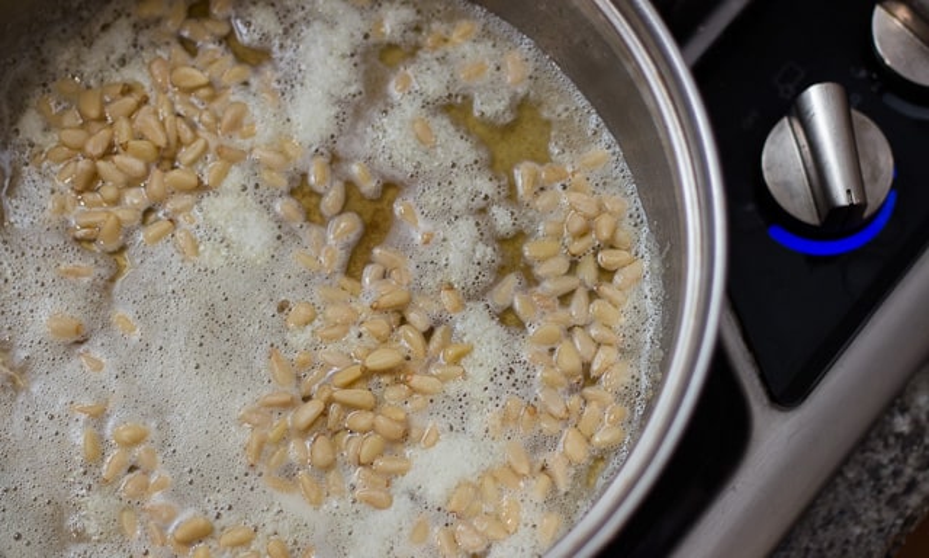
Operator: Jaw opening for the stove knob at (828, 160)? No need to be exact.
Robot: 0.05 m
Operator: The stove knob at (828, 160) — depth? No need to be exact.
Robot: 0.50 m
